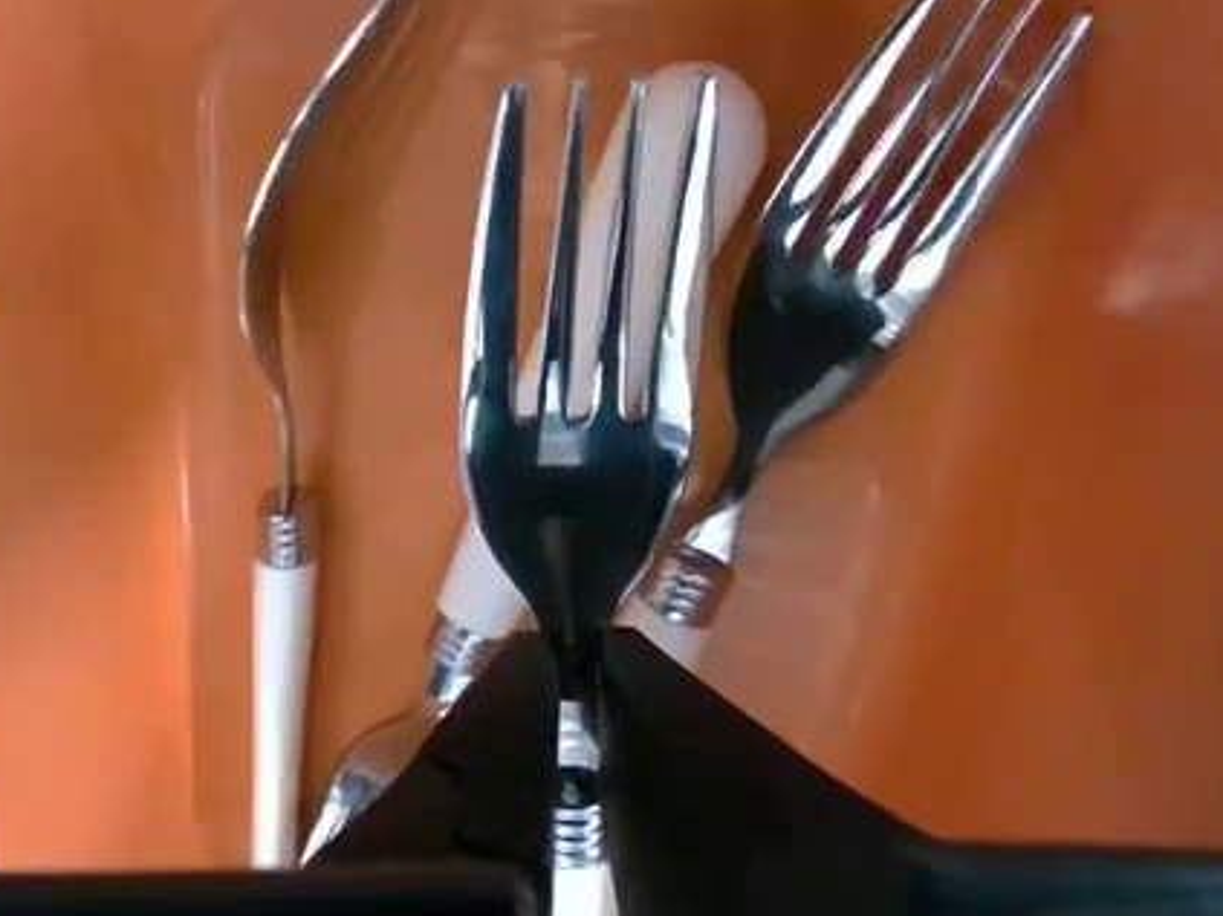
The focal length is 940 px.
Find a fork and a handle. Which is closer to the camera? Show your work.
Fork: at (857, 241), depth ≈ 11.8 cm
Handle: at (284, 585), depth ≈ 15.2 cm
Comparison: 11.8 < 15.2
Closer: fork
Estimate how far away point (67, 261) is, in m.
0.119
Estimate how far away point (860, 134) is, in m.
0.114
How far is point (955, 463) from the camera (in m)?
0.129
